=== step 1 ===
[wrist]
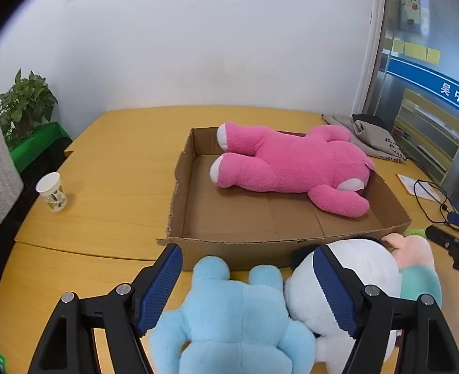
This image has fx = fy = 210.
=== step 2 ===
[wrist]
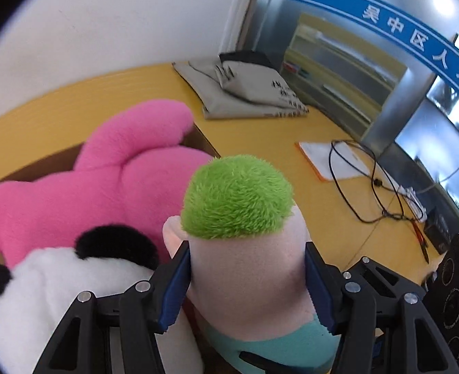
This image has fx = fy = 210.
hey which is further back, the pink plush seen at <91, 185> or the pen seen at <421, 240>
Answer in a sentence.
Between the pink plush seen at <91, 185> and the pen seen at <421, 240>, the one lying at greater depth is the pen.
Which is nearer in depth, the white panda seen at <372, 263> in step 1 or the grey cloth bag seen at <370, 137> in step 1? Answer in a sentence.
Out of the white panda seen at <372, 263> in step 1 and the grey cloth bag seen at <370, 137> in step 1, closest to the camera is the white panda.
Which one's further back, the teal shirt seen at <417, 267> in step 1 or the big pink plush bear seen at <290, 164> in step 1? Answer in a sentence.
Of the teal shirt seen at <417, 267> in step 1 and the big pink plush bear seen at <290, 164> in step 1, the one with the larger depth is the big pink plush bear.
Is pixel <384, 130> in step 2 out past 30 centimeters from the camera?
Yes
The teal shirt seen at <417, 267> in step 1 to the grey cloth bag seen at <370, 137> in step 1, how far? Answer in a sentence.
A string stretched from the teal shirt seen at <417, 267> in step 1 to the grey cloth bag seen at <370, 137> in step 1 would measure 62.1 centimeters.
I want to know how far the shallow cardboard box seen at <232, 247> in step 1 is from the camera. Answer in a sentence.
The estimated depth of the shallow cardboard box seen at <232, 247> in step 1 from the camera is 25.1 centimeters.
